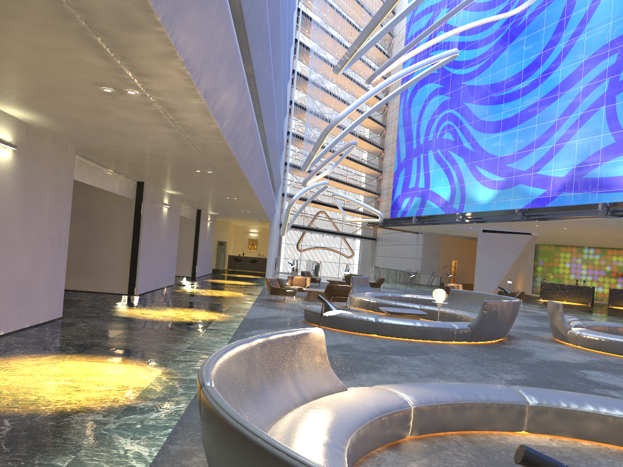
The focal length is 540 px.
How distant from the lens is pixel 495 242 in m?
34.2

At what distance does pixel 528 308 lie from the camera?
24527 mm

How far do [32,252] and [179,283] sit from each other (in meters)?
13.1

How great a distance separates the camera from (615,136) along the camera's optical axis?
23577 mm

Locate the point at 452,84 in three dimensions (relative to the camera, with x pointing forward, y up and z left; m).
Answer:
(35.84, 11.15, -9.36)

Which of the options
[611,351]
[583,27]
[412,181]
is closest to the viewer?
[611,351]

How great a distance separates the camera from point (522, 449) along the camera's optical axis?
1273 millimetres

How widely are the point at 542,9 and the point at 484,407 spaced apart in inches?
1143

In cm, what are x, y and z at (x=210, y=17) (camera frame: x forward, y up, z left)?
(527, 229, 99)

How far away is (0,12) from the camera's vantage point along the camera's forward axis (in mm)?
4388

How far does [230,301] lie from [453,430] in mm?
12020

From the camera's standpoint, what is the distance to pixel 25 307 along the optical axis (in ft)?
30.4

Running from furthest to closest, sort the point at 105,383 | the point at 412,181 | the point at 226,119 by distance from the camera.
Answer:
the point at 412,181 > the point at 226,119 > the point at 105,383

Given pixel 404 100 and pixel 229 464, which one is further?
pixel 404 100

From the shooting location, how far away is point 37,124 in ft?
29.1

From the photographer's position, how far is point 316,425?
4.02m

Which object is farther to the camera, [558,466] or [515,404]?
[515,404]

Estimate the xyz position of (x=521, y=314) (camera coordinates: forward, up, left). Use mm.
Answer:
(20820, -2425, -8093)

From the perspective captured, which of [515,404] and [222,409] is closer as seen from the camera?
[222,409]

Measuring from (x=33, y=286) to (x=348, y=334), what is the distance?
629cm

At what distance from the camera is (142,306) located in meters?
13.8

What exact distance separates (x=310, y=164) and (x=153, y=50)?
2487 cm

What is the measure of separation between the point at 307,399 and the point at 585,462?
2.62 m
